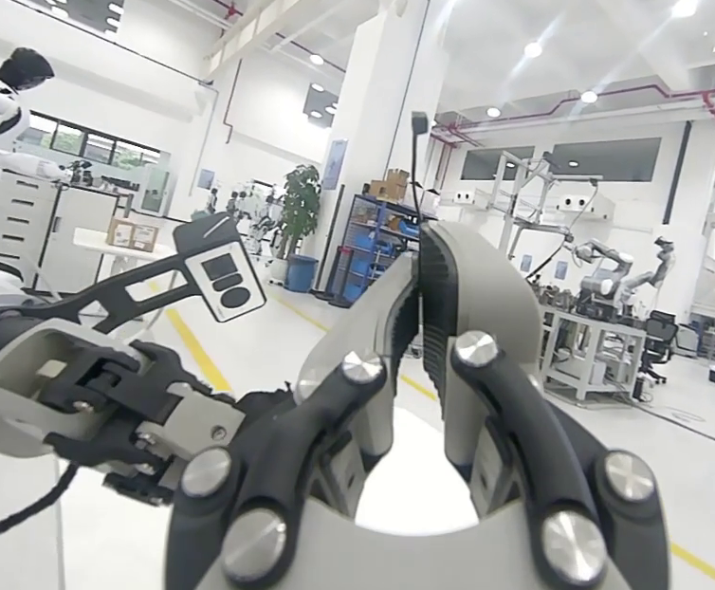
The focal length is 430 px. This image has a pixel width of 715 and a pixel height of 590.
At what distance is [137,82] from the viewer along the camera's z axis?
24.870 ft

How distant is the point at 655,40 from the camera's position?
13.970 feet

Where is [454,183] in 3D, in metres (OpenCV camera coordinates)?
(1.698, -1.946, 6.957)

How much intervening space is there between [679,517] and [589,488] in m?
2.903

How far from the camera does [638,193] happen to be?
240.53 inches

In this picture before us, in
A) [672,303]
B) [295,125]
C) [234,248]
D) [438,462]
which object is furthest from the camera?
[295,125]

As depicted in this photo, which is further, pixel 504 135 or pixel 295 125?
pixel 295 125

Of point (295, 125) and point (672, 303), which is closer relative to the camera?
point (672, 303)

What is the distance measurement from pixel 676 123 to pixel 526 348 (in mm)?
8128

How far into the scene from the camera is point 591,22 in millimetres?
4582

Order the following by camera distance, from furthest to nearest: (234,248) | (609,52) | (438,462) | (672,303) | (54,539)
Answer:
(672,303)
(609,52)
(438,462)
(54,539)
(234,248)

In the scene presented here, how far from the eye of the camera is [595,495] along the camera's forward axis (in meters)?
0.066

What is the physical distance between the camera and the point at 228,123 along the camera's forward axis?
7632 millimetres

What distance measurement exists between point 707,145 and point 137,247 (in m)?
7.526

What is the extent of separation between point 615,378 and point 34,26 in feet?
31.086

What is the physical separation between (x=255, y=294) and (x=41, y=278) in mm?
3906

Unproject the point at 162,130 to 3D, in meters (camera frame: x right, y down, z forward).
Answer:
(-3.435, -3.024, 7.897)

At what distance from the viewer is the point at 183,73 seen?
7.845m

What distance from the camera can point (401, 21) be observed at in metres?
4.881

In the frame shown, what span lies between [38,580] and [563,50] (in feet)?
22.491

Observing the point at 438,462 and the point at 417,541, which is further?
the point at 438,462

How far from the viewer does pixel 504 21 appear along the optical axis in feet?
16.795

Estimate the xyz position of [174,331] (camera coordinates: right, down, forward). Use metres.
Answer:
(-1.303, 0.233, 3.395)
